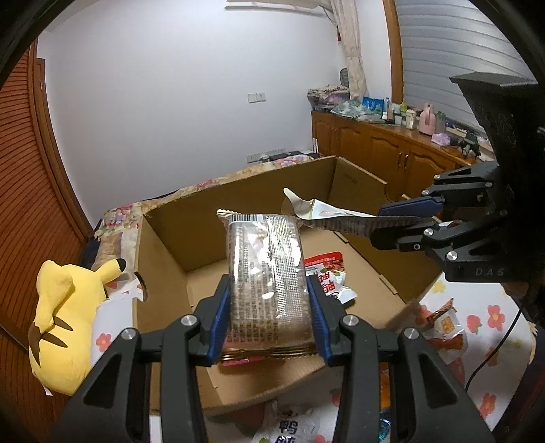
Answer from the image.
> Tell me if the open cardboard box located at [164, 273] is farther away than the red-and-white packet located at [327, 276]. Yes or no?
no
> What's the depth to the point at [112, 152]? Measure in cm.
136.7 centimetres
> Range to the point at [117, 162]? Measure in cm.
143.4 centimetres
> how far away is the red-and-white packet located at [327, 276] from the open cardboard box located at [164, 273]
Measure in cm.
21.0 centimetres
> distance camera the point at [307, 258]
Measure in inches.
11.5 inches
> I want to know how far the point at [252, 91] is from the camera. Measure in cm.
161.0 centimetres
